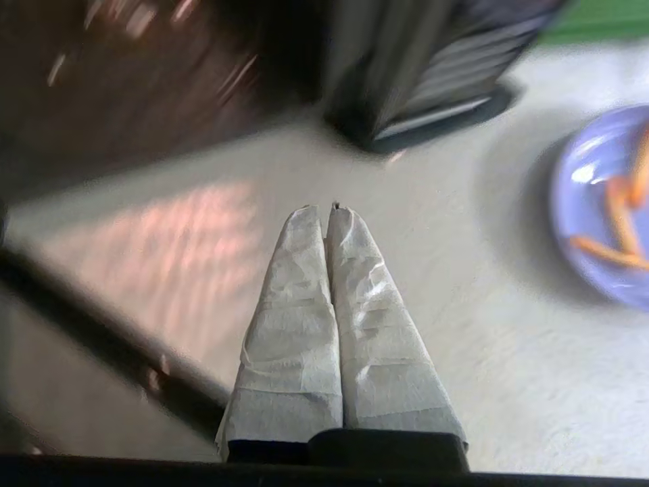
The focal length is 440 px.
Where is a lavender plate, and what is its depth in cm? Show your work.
Position in the image: (597, 156)
Edges: (630, 107), (630, 305)
Apparent span = 305 - 107 = 198 px
True span ~ 19.3 cm
Distance from the camera = focal length * true span / apparent span = 440 * 19.3 / 198 = 42.9 cm
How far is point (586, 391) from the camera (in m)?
0.41
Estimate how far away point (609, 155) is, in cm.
43.2
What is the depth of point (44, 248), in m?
0.42
